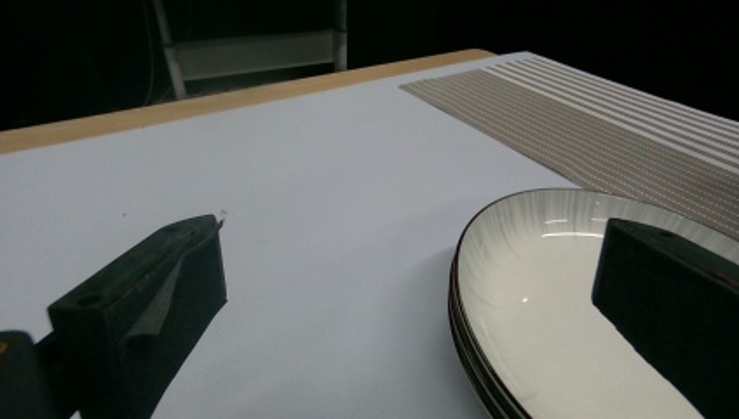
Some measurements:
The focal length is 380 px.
In this picture, how far from the camera is the surface at (211, 67) (inches)?

The camera is separated from the surface at (211, 67) by 61.5 inches.

If I'm looking through this camera, how far away is the surface at (197, 72) (inches)?

Seen from the camera, the surface at (197, 72) lies at a depth of 60.9 inches.

From where the camera sits, does the surface at (549, 234) lie nearer than the surface at (363, 196)?

Yes.

So how far away from us is the surface at (497, 210) in this picture (inches)?

The camera's distance to the surface at (497, 210) comes out to 8.8 inches.

What distance separates the surface at (105, 360) from the camera (inches)?

The depth of the surface at (105, 360) is 2.2 inches.

How far would I have to move to get from the surface at (211, 67) to the surface at (363, 196) in a straight line (inches)?

In the real scene, the surface at (211, 67) and the surface at (363, 196) are separated by 60.4 inches, point to point.

Distance from camera to the surface at (621, 88): does it exceed 10 inches?

Yes.

What's the spatial distance between the surface at (197, 72) and the surface at (497, 210) (inches)?

The vector from the surface at (197, 72) to the surface at (497, 210) has a length of 64.4 inches.

